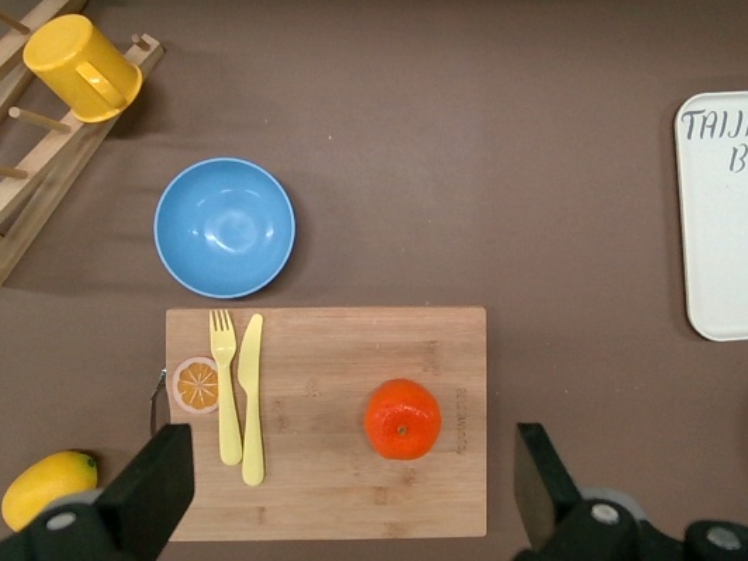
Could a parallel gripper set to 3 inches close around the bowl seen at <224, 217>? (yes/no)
No
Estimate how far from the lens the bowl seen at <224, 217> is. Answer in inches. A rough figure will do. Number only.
22
